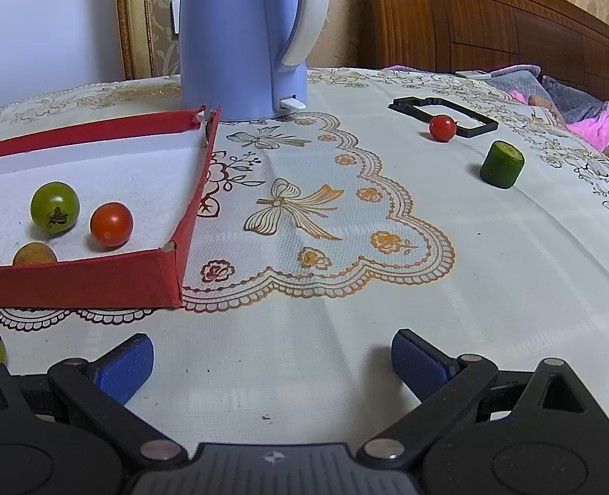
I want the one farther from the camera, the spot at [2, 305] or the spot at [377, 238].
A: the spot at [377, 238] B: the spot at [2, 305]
A: the spot at [377, 238]

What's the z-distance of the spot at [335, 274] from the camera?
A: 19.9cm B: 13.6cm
A: 19.9cm

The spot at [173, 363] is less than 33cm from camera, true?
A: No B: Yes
B: Yes

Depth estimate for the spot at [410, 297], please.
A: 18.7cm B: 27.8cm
A: 18.7cm

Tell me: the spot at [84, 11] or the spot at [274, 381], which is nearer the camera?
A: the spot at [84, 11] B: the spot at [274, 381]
B: the spot at [274, 381]

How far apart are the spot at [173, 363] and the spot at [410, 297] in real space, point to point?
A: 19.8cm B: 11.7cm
B: 11.7cm

